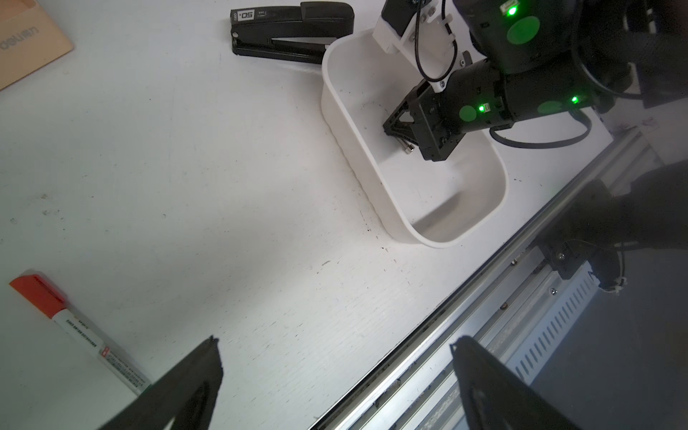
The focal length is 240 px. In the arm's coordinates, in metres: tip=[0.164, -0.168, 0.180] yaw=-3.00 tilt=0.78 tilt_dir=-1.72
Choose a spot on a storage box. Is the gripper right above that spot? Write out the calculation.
Storage box: pixel (409, 231)
Spot straight below the gripper: (296, 307)
Error right in the picture ≈ 0.104 m
Error up in the picture ≈ 0.070 m
Picture right, in the arm's axes = (cos(yaw), sin(yaw)) = (cos(-3.00), sin(-3.00)) = (-0.990, -0.141)
Picture up, in the arm's axes = (-sin(yaw), cos(yaw)) = (0.141, -0.990)
Move = error right × picture right + error up × picture up = 0.104 × (-0.990, -0.141) + 0.070 × (0.141, -0.990) = (-0.093, -0.084) m
New position = tip + move = (0.164, -0.168) + (-0.093, -0.084) = (0.071, -0.252) m
Length of the move = √((-0.093)² + (-0.084)²) = 0.125 m
Lined up (within 0.02 m)? 0.125 ≥ 0.02, so no
